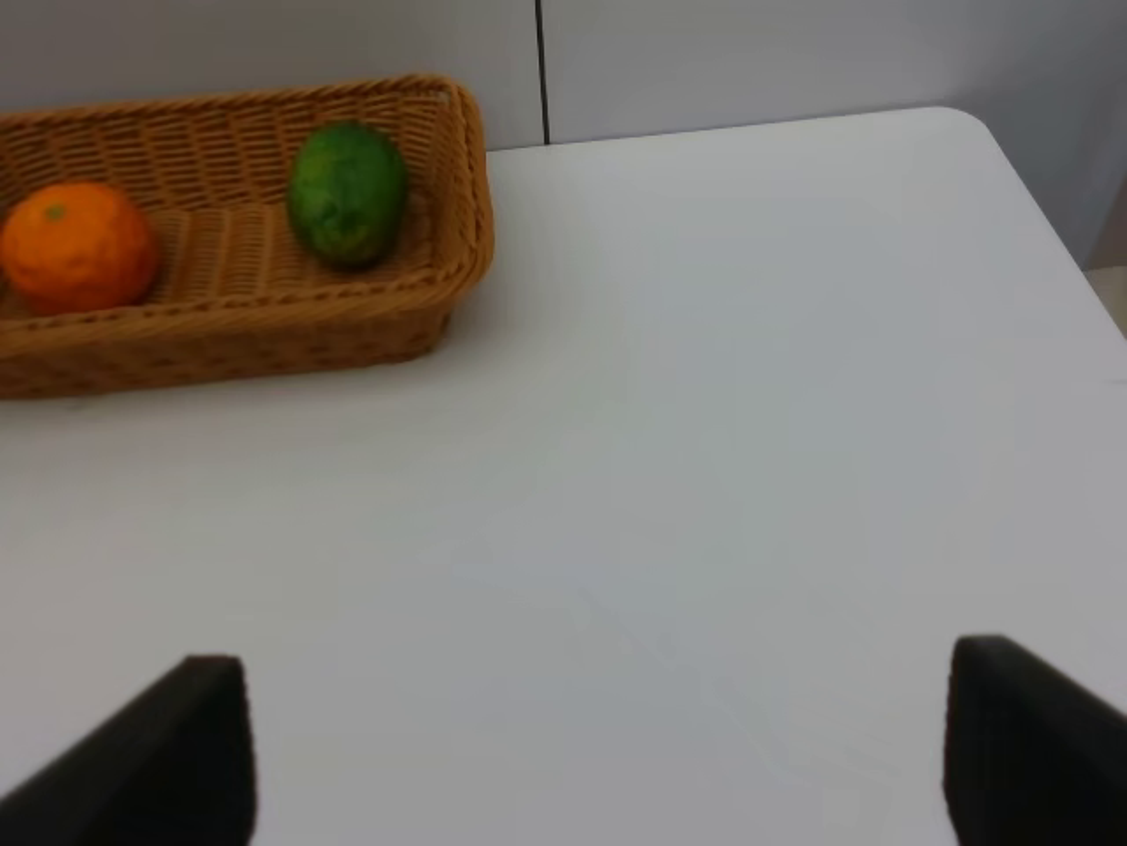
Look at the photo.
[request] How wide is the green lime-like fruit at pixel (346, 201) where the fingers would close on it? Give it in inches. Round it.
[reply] 2
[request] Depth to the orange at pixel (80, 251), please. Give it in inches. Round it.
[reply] 19
